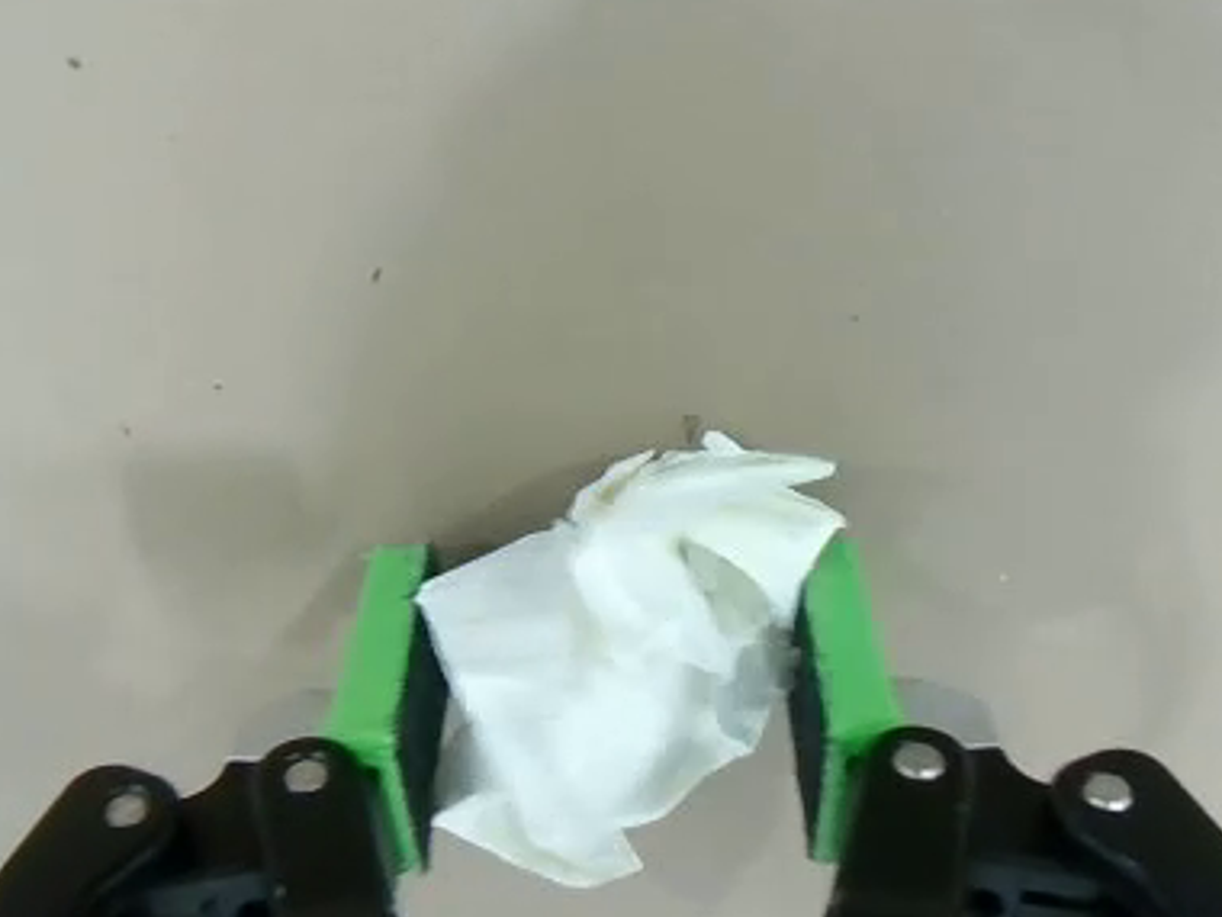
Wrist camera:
(1) Give your best guess for how wide the paper at pixel (x=612, y=648) is.
Solution: about 42mm
